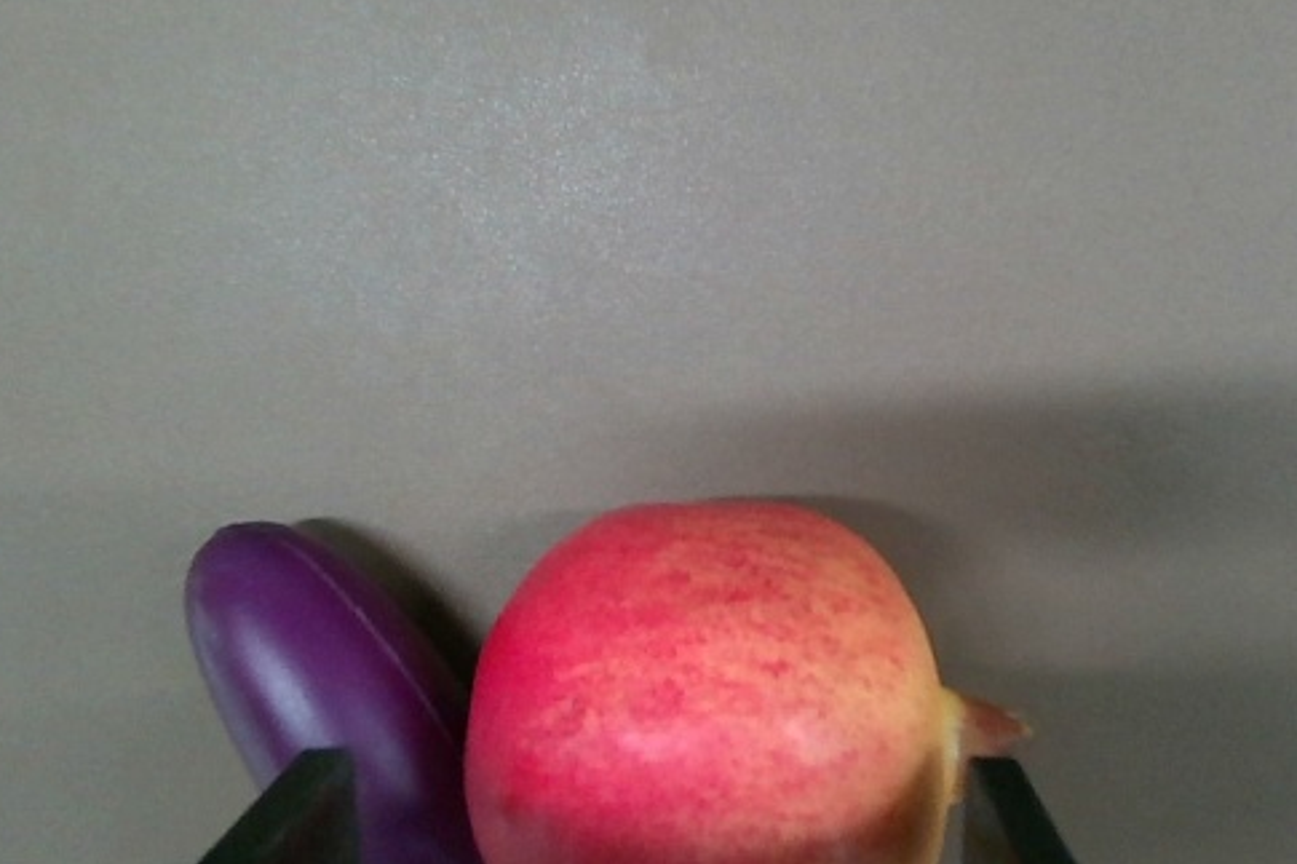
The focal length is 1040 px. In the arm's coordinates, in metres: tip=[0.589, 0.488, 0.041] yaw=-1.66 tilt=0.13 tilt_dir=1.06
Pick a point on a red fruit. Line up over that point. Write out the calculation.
Red fruit: pixel (712, 742)
Spot straight below the gripper: (668, 779)
Offset right in the picture ≈ 0.011 m
Offset up in the picture ≈ 0.017 m
Picture right, in the arm's axes = (cos(yaw), sin(yaw)) = (cos(-1.66), sin(-1.66)) = (-0.089, -0.996)
Picture up, in the arm's axes = (-sin(yaw), cos(yaw)) = (0.996, -0.089)
Move = offset right × picture right + offset up × picture up = 0.011 × (-0.089, -0.996) + 0.017 × (0.996, -0.089) = (0.016, -0.012) m
New position = tip + move = (0.589, 0.488) + (0.016, -0.012) = (0.605, 0.476) m
Distance to move = √(0.016² + (-0.012)²) = 0.02000 m
Lined up before moving (within 0.02 m)? 0.02000 ≥ 0.02, so no
